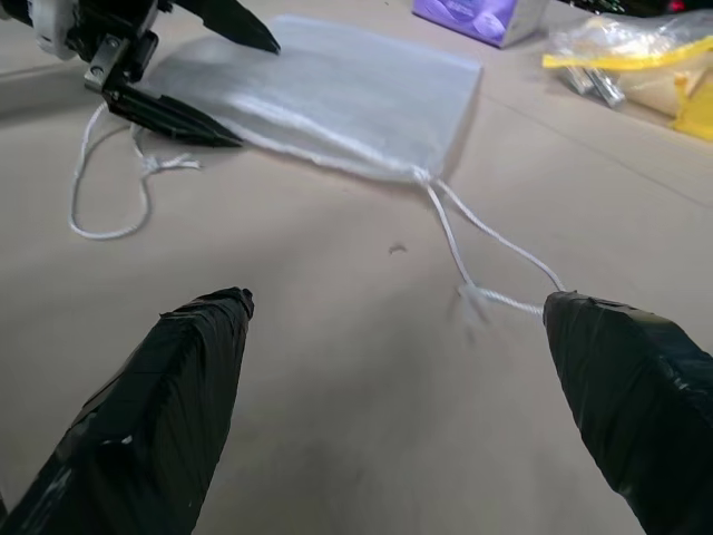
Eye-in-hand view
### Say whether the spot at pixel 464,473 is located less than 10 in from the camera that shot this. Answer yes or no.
yes

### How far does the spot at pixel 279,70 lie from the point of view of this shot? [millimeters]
around 296 mm

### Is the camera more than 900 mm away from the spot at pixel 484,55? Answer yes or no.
no

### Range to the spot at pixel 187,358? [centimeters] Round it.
around 7 cm

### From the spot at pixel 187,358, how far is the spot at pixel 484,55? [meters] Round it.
around 0.46 m

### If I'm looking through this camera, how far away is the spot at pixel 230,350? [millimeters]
around 89 mm

